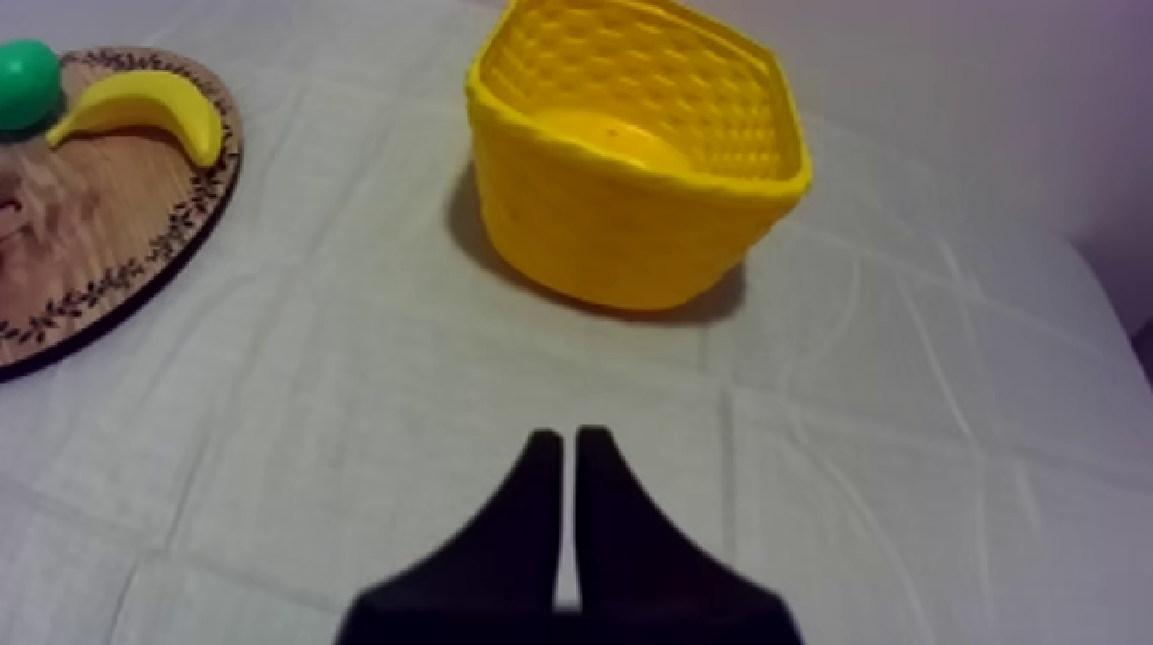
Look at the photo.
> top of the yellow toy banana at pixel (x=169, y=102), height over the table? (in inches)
Its top is 1.6 in up.
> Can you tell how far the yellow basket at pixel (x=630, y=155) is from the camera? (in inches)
The depth is 18.0 in.
